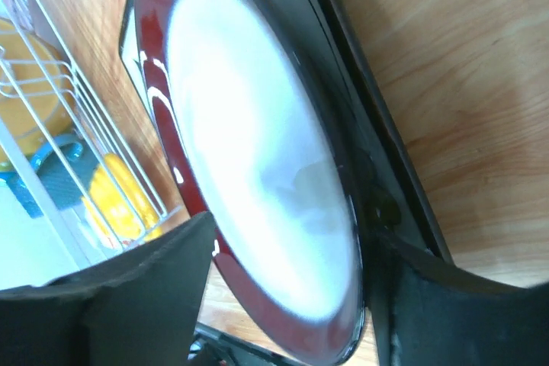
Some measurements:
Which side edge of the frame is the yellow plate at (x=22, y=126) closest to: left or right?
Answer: left
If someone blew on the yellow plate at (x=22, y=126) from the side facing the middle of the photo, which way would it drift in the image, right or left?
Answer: left
